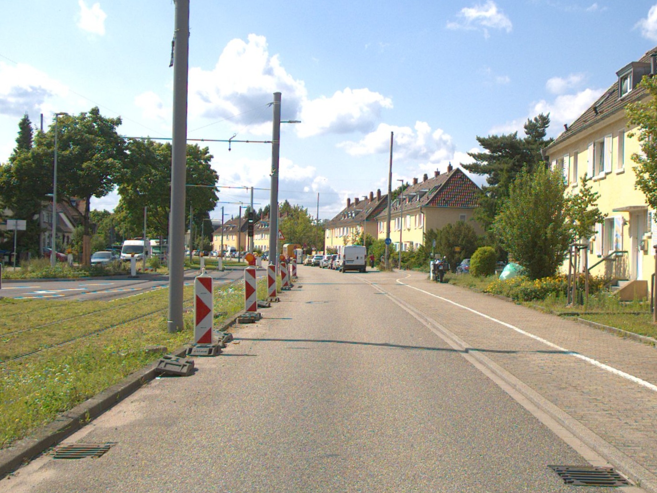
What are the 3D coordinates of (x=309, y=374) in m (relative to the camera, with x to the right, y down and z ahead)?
(-0.25, 1.55, 9.69)

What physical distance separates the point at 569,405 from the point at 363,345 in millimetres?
5420

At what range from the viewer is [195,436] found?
6530mm

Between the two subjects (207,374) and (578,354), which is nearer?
(207,374)

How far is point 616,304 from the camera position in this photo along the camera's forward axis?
20451 mm

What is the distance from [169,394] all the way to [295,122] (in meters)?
34.7

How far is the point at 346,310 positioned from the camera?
2015cm

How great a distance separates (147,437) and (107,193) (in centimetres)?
4781

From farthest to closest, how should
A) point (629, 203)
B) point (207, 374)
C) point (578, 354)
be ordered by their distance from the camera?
point (629, 203), point (578, 354), point (207, 374)

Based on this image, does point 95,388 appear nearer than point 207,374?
Yes

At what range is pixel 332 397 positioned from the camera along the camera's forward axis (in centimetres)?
812

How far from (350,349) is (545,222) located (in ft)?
53.1

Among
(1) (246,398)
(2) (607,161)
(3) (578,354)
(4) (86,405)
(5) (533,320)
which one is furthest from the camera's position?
(2) (607,161)

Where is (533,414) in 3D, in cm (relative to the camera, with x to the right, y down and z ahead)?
(203, 159, 743)

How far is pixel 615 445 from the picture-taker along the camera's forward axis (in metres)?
6.05

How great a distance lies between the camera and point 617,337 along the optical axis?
1415 centimetres

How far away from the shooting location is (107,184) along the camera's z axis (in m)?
49.9

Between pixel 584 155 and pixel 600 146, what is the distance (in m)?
1.45

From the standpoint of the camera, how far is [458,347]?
503 inches

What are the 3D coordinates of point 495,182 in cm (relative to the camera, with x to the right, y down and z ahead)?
(1640, -595, 7393)

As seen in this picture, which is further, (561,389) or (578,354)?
(578,354)

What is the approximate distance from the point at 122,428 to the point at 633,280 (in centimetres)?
2019

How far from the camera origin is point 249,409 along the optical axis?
7588 mm
